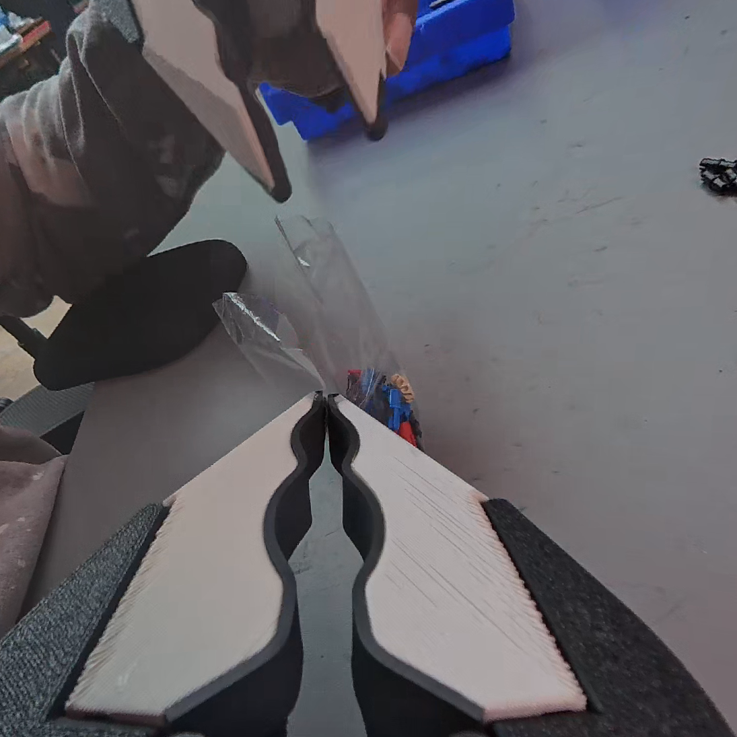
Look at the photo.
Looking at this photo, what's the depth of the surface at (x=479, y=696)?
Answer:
6 centimeters.
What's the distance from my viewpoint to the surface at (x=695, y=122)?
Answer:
It's roughly 31 centimeters from the lens.
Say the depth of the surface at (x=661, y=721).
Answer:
Approximately 6 centimeters.
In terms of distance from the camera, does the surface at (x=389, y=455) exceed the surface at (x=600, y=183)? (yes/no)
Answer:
no
